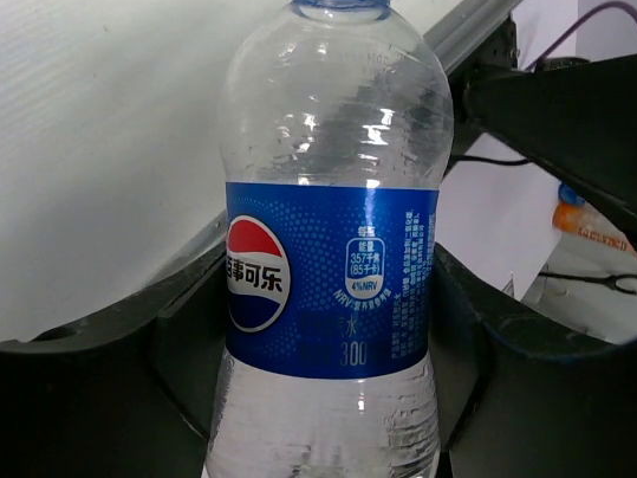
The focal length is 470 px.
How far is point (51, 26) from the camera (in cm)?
21.2
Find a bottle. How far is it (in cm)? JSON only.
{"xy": [336, 116], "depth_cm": 10.0}
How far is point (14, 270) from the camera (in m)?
0.233
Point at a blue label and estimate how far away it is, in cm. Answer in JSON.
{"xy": [330, 262], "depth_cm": 9.9}
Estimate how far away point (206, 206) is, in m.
0.308
